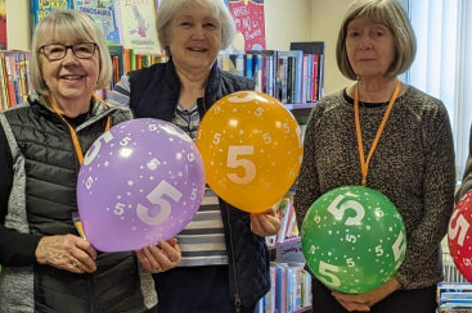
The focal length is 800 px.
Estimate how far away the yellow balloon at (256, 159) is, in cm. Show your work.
Edges: (249, 90), (249, 214)
True size ≈ 32.5 cm
Apparent size = 214 − 90 = 124 px
Distance from the camera = focal length × true size ÷ apparent size = 800 × 32.5 ÷ 124 = 209.7 cm
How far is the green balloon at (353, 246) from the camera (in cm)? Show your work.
Edges: (353, 185), (353, 294)
True size ≈ 27.7 cm
Apparent size = 294 − 185 = 109 px
Distance from the camera = focal length × true size ÷ apparent size = 800 × 27.7 ÷ 109 = 203.3 cm
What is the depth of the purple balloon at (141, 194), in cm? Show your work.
Edges: (136, 118), (136, 250)
True size ≈ 30.1 cm
Apparent size = 250 − 118 = 132 px
Distance from the camera = focal length × true size ÷ apparent size = 800 × 30.1 ÷ 132 = 182.4 cm
